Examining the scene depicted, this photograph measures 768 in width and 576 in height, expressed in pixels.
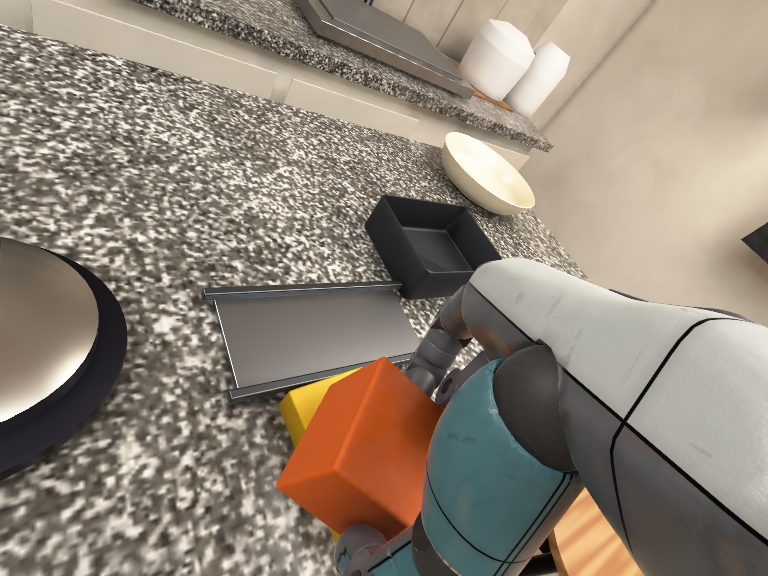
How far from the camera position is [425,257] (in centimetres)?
58.7

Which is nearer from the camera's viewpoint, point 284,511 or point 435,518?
point 435,518

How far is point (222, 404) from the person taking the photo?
1.012 feet

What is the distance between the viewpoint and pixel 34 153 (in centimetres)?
36.4

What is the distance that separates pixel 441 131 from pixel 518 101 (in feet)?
1.896

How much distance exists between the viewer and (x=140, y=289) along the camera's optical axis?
33.4 centimetres

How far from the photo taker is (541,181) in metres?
2.778

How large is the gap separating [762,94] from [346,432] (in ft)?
9.010

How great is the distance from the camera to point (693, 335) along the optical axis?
0.069 meters

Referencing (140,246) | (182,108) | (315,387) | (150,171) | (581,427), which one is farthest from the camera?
(182,108)

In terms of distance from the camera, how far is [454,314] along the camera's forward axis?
0.604ft

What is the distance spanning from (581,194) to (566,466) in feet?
9.408

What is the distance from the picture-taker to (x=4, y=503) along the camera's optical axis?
217 millimetres

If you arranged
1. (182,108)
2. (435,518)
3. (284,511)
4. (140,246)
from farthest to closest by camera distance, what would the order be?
(182,108) → (140,246) → (284,511) → (435,518)

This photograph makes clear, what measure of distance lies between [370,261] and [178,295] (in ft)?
0.796

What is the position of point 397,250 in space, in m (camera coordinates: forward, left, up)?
(0.502, -0.018, 0.049)

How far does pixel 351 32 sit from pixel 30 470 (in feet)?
3.870

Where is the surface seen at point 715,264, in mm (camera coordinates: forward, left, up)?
(2057, -1767, 125)

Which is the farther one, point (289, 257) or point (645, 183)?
point (645, 183)

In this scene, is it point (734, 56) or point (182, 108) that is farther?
point (734, 56)

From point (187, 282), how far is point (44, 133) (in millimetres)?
215

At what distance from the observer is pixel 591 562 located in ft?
3.103

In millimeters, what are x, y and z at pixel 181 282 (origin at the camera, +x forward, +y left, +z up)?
(358, 188, 5)
